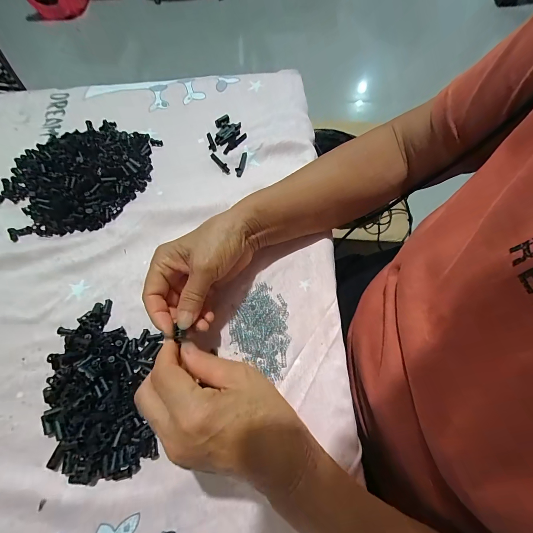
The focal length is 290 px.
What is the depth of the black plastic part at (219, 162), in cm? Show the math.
Edges: (211, 153), (229, 173)
Physical size ≈ 3.7 cm
Apparent size = √((229 − 211)² + (173 − 153)²) = 27 px
Depth = focal length × physical size ÷ apparent size = 290 × 3.7 ÷ 27 = 39.7 cm
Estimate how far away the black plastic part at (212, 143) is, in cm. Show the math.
Edges: (208, 132), (213, 151)
Physical size ≈ 2.9 cm
Apparent size = √((213 − 208)² + (151 − 132)²) = 20 px
Depth = focal length × physical size ÷ apparent size = 290 × 2.9 ÷ 20 = 42.0 cm
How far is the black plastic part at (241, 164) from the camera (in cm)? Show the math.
Edges: (246, 152), (236, 176)
Physical size ≈ 3.5 cm
Apparent size = √((246 − 236)² + (176 − 152)²) = 26 px
Depth = focal length × physical size ÷ apparent size = 290 × 3.5 ÷ 26 = 39.0 cm
